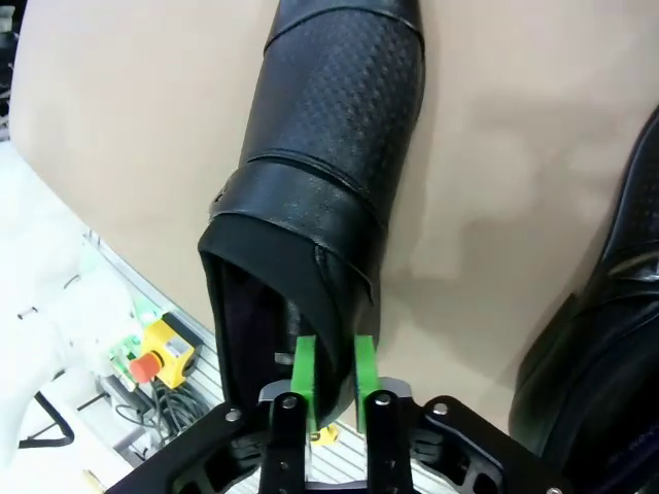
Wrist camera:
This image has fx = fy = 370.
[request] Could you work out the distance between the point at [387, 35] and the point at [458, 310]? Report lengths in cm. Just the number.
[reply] 14.9
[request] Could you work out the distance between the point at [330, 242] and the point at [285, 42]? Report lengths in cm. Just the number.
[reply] 9.7
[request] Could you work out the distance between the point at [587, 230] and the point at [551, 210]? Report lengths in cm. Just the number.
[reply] 2.3
